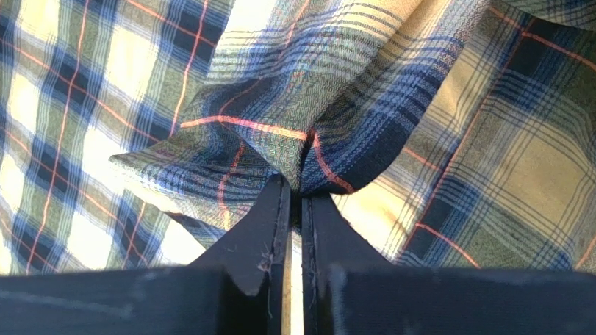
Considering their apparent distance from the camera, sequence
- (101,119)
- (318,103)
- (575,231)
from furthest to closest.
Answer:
(101,119), (575,231), (318,103)

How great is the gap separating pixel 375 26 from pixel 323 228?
65mm

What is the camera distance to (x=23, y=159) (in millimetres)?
532

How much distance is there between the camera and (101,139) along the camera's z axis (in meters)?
0.459

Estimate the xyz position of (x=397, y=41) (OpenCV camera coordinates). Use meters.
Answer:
(0.029, -0.037, 0.137)

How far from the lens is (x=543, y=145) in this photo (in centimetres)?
26.7

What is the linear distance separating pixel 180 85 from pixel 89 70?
120mm

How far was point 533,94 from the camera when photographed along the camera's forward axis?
0.863 ft

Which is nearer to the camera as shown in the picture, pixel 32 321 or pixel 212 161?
pixel 32 321

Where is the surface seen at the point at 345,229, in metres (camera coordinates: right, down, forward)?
(0.010, 0.013, 0.100)

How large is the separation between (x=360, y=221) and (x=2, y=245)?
476 mm

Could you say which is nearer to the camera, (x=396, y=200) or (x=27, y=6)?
(x=396, y=200)

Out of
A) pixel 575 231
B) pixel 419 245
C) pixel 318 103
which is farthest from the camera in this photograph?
pixel 419 245

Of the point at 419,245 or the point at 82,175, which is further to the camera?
the point at 82,175

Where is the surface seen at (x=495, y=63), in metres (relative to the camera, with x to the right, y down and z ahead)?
(0.115, -0.060, 0.269)

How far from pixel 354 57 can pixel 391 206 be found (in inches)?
8.07

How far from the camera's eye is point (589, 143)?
25.2cm

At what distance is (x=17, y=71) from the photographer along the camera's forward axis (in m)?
0.508

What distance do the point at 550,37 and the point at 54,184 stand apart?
486mm

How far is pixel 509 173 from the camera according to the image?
0.280m

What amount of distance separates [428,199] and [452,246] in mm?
33

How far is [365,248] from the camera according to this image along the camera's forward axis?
0.090m

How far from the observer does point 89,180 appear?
484mm
